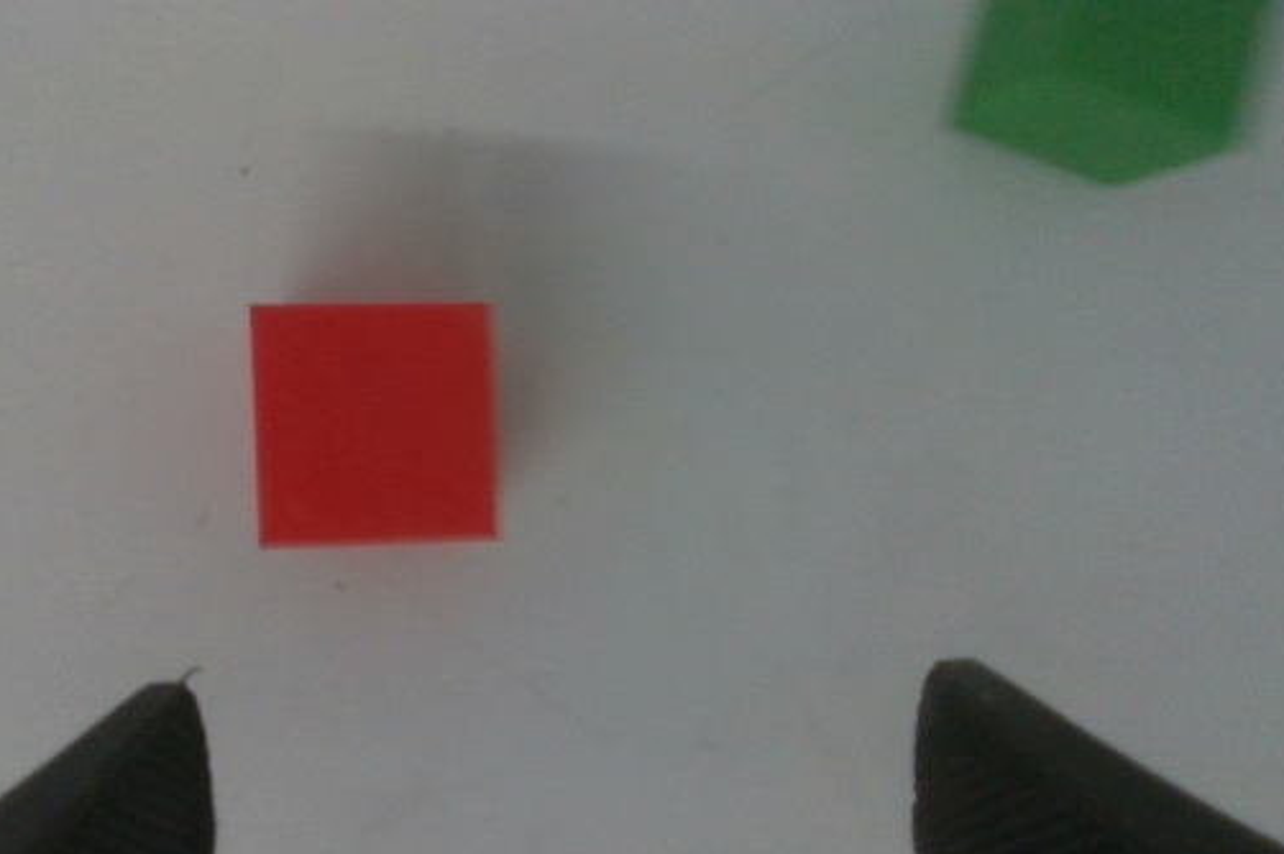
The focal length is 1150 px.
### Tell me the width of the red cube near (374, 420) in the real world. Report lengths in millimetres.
about 50 millimeters

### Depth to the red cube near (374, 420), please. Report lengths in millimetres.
about 239 millimeters

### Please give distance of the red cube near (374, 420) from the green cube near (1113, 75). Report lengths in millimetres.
about 182 millimeters

